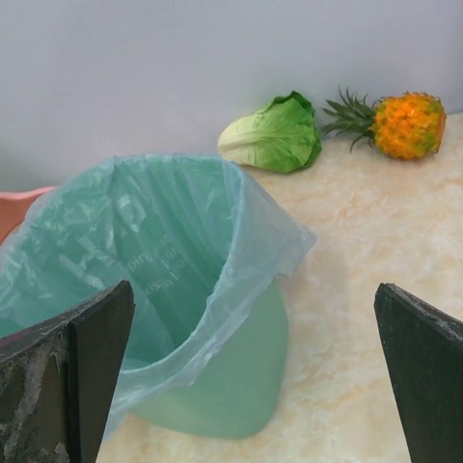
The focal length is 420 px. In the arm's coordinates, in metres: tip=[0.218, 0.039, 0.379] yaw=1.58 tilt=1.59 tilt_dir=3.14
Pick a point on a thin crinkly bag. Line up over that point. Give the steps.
Thin crinkly bag: at (166, 222)
Going straight down, the gripper lands: below the picture
Error right in the picture ≈ -0.148 m
Error up in the picture ≈ 0.223 m
Picture right, in the arm's axes = (cos(yaw), sin(yaw)) = (cos(1.58), sin(1.58)) = (-0.009, 1.000)
Picture up, in the arm's axes = (-sin(yaw), cos(yaw)) = (-1.000, -0.009)
Move = error right × picture right + error up × picture up = -0.148 × (-0.009, 1.000) + 0.223 × (-1.000, -0.009) = (-0.222, -0.150) m
Target = tip + move = (0.218, 0.039) + (-0.222, -0.150) = (-0.004, -0.111) m
Length of the move = √((-0.222)² + (-0.150)²) = 0.268 m
Lined up before moving (within 0.02 m)? 0.268 ≥ 0.02, so no
